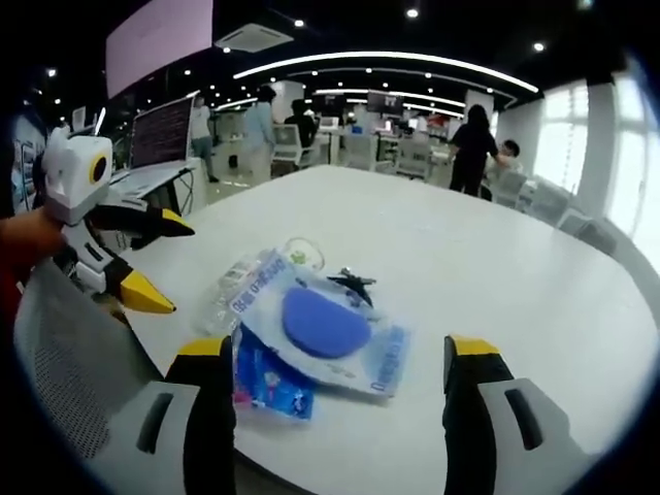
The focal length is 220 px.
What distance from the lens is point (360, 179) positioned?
96.4 centimetres

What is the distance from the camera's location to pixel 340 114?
10.377ft

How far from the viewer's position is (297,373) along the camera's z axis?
19.9 centimetres

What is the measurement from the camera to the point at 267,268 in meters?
0.270

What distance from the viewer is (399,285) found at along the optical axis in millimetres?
358

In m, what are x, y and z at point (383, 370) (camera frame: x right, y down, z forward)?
(0.052, 0.137, 0.202)

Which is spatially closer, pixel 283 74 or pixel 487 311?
pixel 487 311

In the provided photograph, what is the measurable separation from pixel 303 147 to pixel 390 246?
2.681 metres

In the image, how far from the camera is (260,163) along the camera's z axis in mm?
2940

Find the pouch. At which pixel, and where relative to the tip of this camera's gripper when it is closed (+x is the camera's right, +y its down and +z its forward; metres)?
(319, 325), offset (-0.029, 0.038, 0.109)

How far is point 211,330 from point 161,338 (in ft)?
0.288

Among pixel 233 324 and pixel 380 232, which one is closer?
pixel 233 324

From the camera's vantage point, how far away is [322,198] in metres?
0.715

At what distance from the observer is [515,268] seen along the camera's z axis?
1.322ft

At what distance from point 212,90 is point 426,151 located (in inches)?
224.21

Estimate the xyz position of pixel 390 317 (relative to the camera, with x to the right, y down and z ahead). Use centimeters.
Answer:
(8.1, 10.6, 29.6)

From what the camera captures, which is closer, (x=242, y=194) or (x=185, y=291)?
(x=185, y=291)

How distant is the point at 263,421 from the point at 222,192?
11.744 feet
